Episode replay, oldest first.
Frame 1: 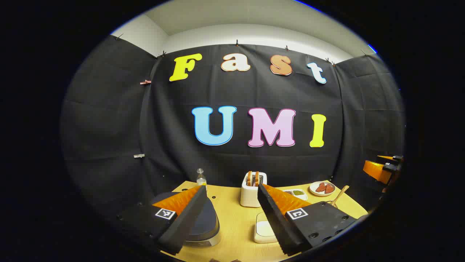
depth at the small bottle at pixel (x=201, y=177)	0.675 meters
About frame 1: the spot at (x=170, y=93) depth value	0.846 meters
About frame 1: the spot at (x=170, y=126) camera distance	0.824 meters
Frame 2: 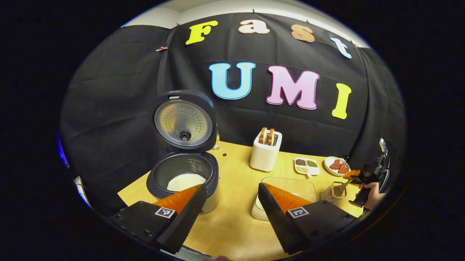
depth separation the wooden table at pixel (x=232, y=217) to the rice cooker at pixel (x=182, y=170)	0.131 meters
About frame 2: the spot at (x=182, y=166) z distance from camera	0.432 meters
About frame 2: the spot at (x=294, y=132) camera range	0.723 meters
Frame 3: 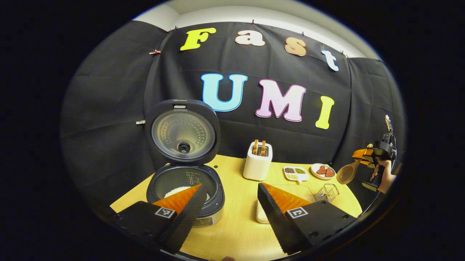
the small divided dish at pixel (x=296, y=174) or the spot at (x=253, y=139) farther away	the spot at (x=253, y=139)
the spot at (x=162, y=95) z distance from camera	0.792 meters
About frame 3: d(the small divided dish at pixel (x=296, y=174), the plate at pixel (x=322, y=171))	0.223 meters
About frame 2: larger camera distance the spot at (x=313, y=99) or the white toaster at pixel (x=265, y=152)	the spot at (x=313, y=99)
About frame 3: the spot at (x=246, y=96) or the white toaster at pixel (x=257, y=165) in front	the white toaster at pixel (x=257, y=165)
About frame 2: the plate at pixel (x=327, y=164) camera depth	0.501 meters
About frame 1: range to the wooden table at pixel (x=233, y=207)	0.516 meters
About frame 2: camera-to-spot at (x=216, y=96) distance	0.781 meters
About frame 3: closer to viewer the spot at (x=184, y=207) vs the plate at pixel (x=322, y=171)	the spot at (x=184, y=207)
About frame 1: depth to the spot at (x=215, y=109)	0.827 meters
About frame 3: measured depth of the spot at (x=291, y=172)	0.603 meters
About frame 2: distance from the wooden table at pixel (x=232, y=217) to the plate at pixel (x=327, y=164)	0.611 meters
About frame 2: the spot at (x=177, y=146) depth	0.411 meters
